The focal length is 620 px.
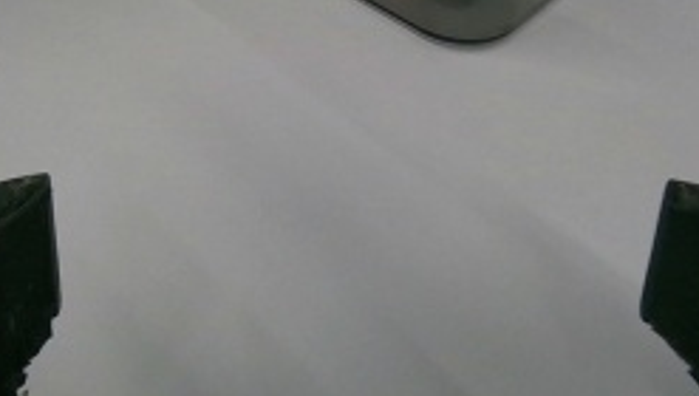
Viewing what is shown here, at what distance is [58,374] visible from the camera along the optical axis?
0.414ft

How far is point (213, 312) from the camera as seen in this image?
137 mm

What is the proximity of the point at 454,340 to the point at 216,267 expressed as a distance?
2.18 inches

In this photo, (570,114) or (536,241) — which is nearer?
(536,241)

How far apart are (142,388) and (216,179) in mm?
55

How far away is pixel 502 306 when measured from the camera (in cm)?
14.2

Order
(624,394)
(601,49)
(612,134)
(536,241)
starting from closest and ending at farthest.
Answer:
(624,394) → (536,241) → (612,134) → (601,49)

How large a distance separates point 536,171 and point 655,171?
0.100 feet

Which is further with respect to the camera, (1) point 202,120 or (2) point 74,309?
(1) point 202,120

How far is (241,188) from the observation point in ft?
0.515

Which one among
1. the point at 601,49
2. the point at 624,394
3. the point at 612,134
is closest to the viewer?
the point at 624,394

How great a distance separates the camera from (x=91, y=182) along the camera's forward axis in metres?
0.155

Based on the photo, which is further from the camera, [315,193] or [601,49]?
[601,49]

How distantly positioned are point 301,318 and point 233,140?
0.055m

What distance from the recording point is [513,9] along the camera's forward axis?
0.663ft

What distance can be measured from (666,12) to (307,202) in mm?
140

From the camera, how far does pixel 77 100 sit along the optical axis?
172 mm

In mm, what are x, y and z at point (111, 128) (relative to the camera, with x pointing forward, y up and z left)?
(166, 19, 67)

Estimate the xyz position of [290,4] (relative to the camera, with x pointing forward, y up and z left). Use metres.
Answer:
(0.201, 0.065, 0.020)

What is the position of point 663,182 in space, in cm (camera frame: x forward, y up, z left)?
(16.6, 0.4, -8.0)

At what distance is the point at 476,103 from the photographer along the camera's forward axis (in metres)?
0.178

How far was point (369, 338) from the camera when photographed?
0.136 meters

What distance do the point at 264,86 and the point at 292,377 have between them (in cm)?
8.6
